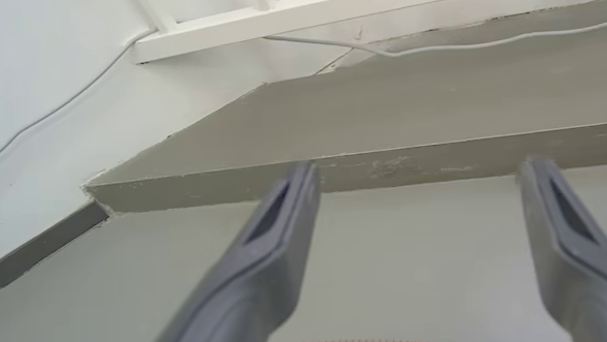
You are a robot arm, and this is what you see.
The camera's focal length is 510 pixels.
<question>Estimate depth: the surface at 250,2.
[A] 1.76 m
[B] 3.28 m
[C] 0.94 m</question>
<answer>C</answer>
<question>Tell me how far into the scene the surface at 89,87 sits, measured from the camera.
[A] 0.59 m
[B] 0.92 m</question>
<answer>B</answer>
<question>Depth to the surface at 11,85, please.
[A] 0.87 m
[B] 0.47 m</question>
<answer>A</answer>
